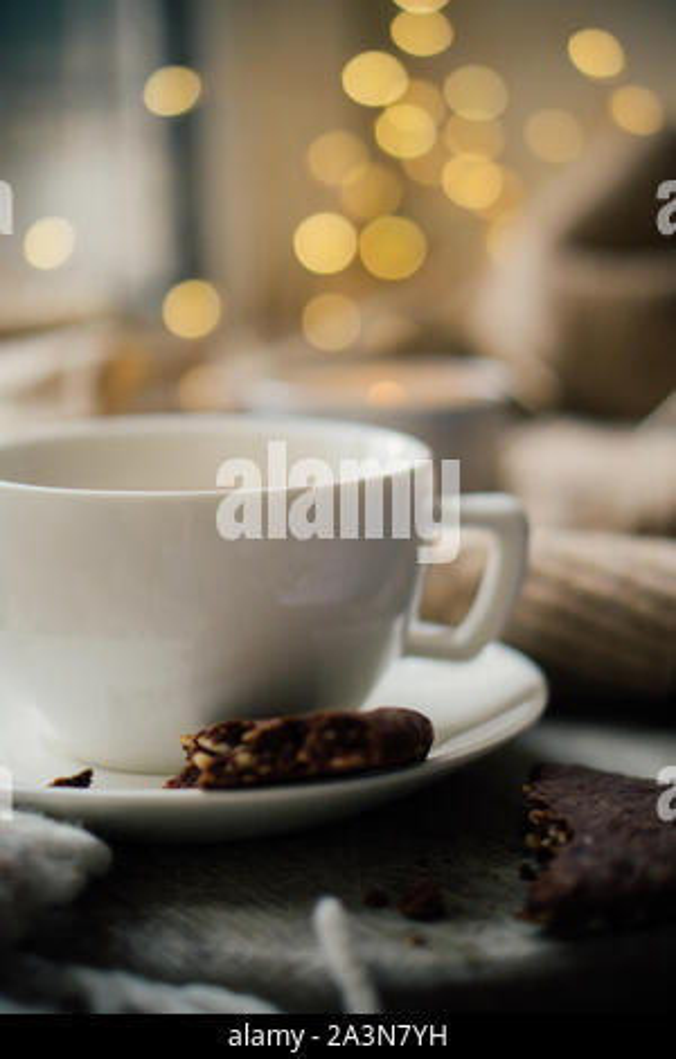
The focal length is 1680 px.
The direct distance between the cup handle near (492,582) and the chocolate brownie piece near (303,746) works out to 6.3 centimeters.
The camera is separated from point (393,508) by 33.7 centimeters.
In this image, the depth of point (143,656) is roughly 32.8 centimeters.
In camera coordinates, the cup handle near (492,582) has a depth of 35.6 centimeters.
